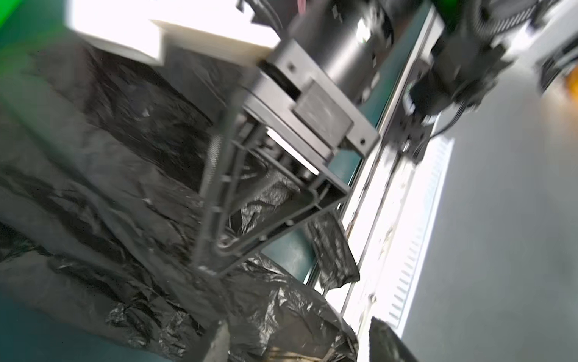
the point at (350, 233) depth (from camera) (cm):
33.4
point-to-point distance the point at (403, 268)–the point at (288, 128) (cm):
30.6
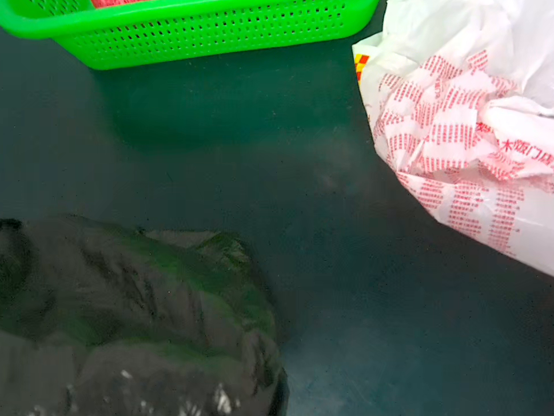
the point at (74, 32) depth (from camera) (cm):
32.7
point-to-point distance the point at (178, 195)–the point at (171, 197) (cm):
0.7
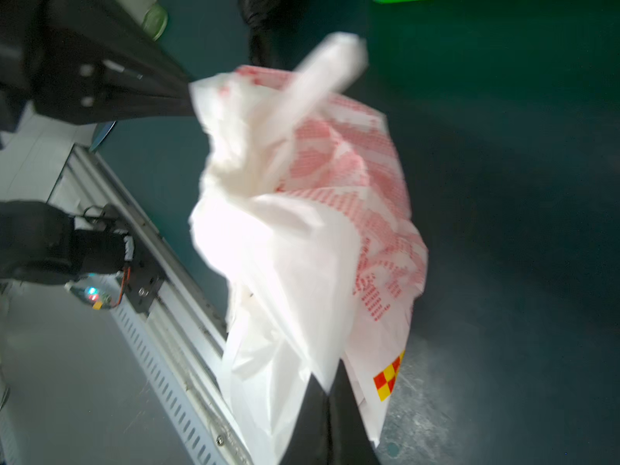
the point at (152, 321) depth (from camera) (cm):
38.8
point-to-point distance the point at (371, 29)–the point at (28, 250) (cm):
45.5
